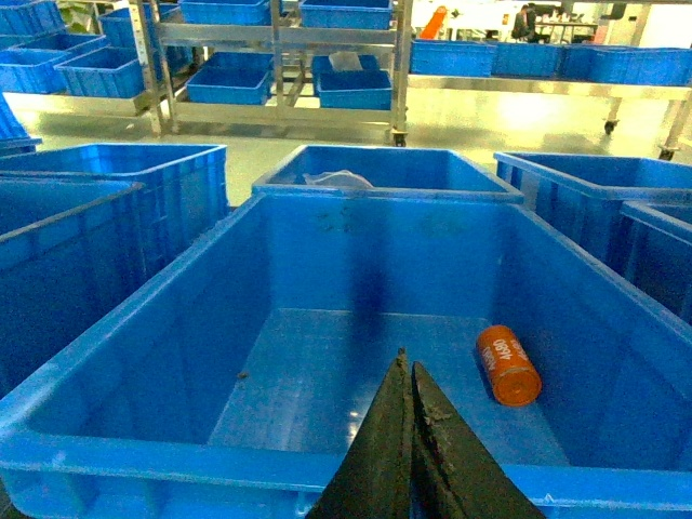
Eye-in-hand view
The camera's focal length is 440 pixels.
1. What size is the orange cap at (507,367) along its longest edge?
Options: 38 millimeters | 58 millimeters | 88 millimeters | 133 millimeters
88 millimeters
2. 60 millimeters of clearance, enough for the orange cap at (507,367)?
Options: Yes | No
Yes
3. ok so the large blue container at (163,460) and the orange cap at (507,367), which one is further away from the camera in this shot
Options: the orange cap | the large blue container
the orange cap
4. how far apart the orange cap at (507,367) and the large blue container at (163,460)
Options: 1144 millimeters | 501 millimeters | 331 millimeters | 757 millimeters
331 millimeters
